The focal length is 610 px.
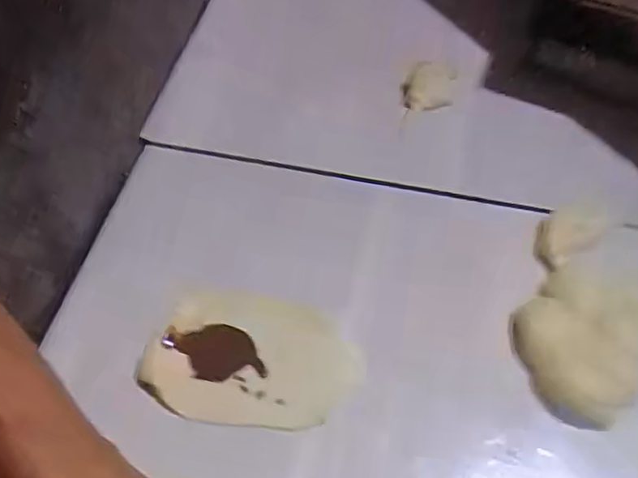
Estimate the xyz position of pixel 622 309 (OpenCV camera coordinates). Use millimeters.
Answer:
(226, 53, 451)

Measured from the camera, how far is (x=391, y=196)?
55.6 cm

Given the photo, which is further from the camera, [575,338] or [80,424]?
[575,338]

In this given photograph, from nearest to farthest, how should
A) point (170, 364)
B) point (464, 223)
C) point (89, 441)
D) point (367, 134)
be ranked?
point (89, 441) → point (170, 364) → point (464, 223) → point (367, 134)

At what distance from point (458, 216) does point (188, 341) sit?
0.267 m

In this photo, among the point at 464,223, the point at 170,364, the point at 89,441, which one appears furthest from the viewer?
the point at 464,223

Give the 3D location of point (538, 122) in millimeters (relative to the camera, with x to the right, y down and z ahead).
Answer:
(248, -132, 686)

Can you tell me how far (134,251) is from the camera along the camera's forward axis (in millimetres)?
647

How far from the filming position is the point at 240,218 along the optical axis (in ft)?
1.980

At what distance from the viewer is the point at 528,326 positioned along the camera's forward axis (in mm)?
439

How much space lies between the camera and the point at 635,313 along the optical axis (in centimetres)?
44.6

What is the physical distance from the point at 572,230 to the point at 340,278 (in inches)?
9.03

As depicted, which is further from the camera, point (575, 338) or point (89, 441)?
point (575, 338)

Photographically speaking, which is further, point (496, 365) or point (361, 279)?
point (361, 279)

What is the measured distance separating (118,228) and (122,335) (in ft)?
0.401

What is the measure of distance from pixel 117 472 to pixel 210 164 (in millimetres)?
329

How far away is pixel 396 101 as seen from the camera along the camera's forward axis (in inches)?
26.60

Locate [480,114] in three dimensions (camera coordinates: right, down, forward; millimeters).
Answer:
(178, -138, 673)

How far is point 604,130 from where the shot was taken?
0.668 m

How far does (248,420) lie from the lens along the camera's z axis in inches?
15.81

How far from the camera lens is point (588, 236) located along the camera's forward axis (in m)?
0.516

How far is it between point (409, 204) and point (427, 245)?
4.8 centimetres

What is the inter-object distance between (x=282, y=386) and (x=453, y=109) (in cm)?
38.5
